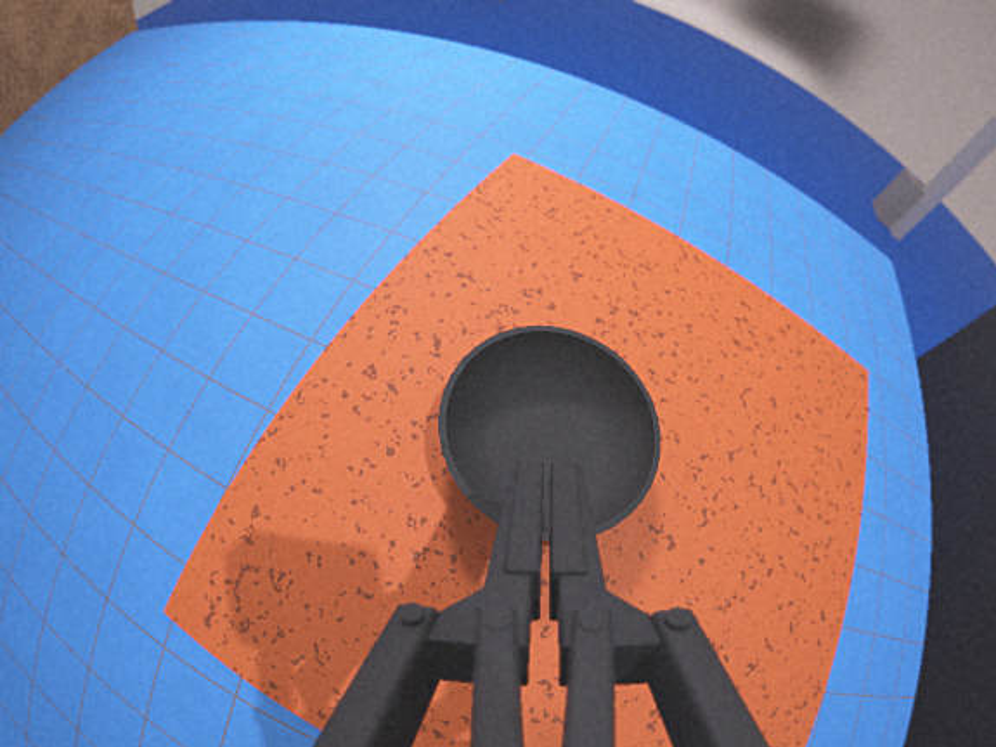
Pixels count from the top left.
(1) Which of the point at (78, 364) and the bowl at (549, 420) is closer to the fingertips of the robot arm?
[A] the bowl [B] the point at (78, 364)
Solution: A
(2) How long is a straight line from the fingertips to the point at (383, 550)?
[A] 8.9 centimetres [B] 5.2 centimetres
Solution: A
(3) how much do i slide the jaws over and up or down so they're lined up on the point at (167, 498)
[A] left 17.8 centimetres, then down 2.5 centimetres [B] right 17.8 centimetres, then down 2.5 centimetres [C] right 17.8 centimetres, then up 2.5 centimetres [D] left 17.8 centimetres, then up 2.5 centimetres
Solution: A
